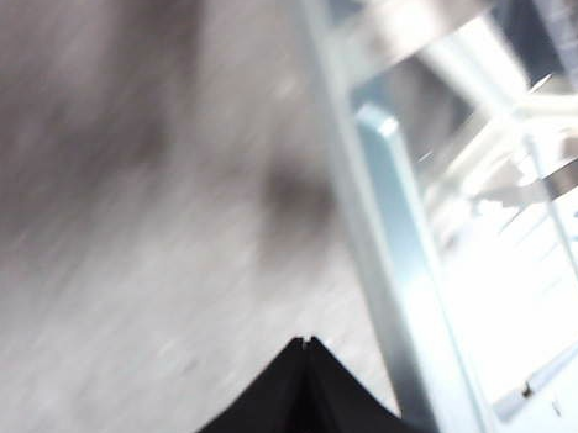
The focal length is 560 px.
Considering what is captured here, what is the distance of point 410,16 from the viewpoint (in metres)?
0.19

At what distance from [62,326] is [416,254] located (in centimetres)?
9.7

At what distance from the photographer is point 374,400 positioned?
0.10 meters

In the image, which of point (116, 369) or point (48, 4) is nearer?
point (48, 4)

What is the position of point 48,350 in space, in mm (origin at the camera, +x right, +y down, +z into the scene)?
(-64, 36, 152)

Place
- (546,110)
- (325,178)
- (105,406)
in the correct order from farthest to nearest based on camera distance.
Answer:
(546,110) > (325,178) > (105,406)

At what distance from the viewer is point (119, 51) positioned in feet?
0.53

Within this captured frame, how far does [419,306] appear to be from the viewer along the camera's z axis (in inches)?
5.32

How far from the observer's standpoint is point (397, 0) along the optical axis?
0.609ft

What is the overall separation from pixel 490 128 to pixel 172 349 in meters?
0.23

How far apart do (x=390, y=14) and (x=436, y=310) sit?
0.10m

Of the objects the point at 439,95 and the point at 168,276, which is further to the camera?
the point at 439,95

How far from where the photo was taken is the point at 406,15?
0.610 feet

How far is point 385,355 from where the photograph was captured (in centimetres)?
13.5

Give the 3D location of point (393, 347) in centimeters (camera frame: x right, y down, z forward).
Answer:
(2.5, 3.2, 13.3)

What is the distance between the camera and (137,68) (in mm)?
166

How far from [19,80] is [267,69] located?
9.8cm

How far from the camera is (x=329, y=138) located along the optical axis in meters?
0.14

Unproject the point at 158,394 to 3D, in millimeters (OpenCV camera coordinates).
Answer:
(-43, 59, 186)

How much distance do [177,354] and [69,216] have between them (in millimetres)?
64

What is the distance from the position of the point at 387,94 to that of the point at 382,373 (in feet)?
0.72

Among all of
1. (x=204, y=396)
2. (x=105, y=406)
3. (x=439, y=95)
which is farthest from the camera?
(x=439, y=95)

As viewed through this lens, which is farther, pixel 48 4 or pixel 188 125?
pixel 188 125
